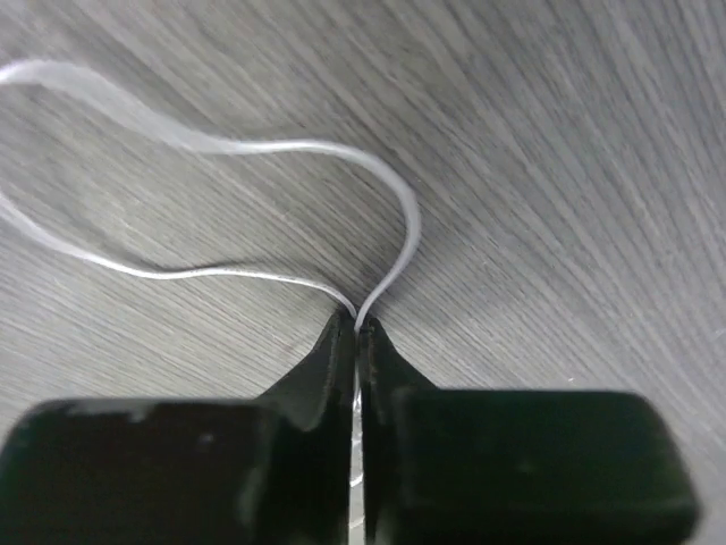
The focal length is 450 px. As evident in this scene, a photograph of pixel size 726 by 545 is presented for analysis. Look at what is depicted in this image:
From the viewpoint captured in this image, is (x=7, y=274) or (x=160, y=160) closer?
(x=160, y=160)

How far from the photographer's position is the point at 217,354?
16.2cm

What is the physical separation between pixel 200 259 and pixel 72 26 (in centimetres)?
6.3

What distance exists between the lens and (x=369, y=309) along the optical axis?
0.15 m

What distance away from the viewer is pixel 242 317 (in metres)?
0.15

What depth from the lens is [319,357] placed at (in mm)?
106

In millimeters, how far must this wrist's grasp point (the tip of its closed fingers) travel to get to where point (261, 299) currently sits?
32

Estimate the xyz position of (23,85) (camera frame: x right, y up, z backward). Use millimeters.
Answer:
(-76, 42, -98)

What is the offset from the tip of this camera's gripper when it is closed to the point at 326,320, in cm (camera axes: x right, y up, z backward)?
(-0.9, 0.3, 0.0)

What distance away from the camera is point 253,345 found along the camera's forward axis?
0.16 m

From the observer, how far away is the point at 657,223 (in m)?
0.12

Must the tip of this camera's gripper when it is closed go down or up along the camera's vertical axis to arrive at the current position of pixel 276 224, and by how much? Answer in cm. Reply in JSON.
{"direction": "up", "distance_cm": 3.2}

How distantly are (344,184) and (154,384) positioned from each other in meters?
0.12

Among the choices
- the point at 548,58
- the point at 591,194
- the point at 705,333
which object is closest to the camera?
the point at 548,58

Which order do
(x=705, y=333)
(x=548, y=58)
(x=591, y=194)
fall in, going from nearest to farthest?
(x=548, y=58) < (x=591, y=194) < (x=705, y=333)

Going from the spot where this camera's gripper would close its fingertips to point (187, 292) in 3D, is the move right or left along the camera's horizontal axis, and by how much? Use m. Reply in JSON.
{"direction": "left", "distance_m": 0.052}

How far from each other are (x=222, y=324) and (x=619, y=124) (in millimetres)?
129

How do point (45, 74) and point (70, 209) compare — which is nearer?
point (45, 74)

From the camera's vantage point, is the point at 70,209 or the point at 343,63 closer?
the point at 343,63

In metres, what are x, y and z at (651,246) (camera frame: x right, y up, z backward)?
(0.084, 0.008, -0.128)

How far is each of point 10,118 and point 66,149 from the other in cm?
1.2

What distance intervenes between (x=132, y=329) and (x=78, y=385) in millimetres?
47

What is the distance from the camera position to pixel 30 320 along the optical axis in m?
0.15

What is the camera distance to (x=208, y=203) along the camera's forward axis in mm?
118

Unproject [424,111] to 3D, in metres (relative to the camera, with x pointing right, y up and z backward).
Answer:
(0.014, 0.037, -0.102)

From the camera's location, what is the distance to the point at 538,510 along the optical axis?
0.03m

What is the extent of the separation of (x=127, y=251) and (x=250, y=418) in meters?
0.12
